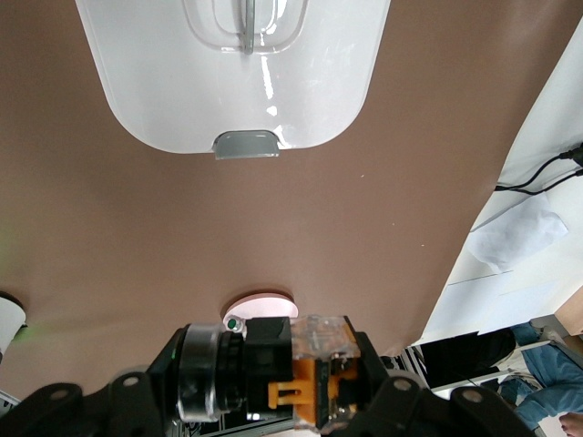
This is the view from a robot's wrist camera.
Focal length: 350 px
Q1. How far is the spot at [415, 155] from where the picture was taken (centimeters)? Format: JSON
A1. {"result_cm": 61.0}

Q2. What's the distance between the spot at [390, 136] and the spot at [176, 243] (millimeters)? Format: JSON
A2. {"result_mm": 416}

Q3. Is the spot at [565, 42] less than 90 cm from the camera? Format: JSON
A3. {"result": true}

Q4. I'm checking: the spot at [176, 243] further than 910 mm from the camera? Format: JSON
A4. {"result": false}

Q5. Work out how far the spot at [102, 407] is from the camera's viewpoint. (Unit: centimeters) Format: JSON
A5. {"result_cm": 10.4}

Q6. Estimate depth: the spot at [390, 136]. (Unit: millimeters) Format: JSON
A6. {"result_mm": 570}

